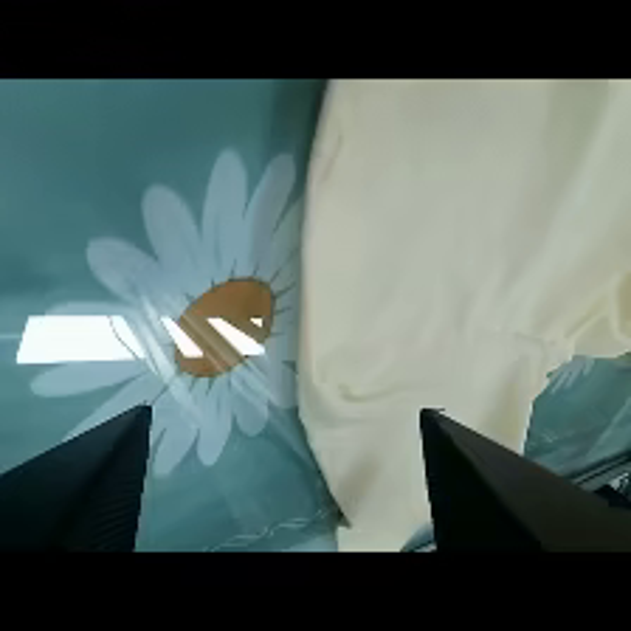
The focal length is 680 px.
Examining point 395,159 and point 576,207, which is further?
point 576,207

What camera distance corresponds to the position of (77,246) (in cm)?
16.8

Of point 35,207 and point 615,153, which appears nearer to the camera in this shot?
point 35,207

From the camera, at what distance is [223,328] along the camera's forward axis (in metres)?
0.22

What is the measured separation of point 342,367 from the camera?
0.27 m

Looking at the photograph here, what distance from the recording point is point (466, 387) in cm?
35.1

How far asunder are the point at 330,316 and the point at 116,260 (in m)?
0.10

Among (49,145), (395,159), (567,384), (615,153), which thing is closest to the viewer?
(49,145)

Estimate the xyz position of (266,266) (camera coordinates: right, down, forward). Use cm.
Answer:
(-0.9, -1.9, 21.5)

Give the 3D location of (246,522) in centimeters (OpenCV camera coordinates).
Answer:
(-2.0, 8.4, 29.0)

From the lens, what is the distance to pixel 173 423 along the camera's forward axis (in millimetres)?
226

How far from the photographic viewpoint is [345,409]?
0.29 m

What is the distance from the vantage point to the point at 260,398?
25.0 centimetres

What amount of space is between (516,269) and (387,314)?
8.5cm

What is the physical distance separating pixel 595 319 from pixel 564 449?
0.17 m

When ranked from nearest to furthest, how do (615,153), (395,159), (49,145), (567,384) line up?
(49,145) → (395,159) → (615,153) → (567,384)

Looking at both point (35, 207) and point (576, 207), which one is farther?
point (576, 207)

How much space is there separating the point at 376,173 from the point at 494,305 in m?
0.13

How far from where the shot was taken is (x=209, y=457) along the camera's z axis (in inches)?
9.79

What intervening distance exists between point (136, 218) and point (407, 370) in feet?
0.54

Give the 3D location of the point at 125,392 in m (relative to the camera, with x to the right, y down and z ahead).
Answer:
(-0.051, 0.020, 0.204)

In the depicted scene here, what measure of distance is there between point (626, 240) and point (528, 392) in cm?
10.2

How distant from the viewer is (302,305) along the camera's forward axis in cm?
23.4
